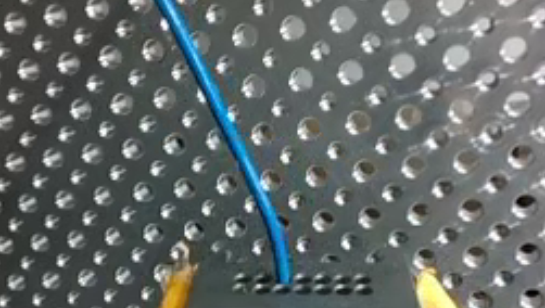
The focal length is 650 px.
which one closer to camera, the spot at pixel <424, 133> or the spot at pixel <24, 235>?
=> spot at pixel <424, 133>
Of the spot at pixel <189, 283> and the spot at pixel <72, 18>, which has the smaller depth?
=> spot at pixel <189, 283>
What distance is the spot at pixel <276, 27> from the camera at? Report lengths in centimetres. Just the number.
=> 26.0
Tell me the distance from the viewpoint to the spot at pixel <307, 280>. Report lengths in centimetres. Just the number.
=> 11.9
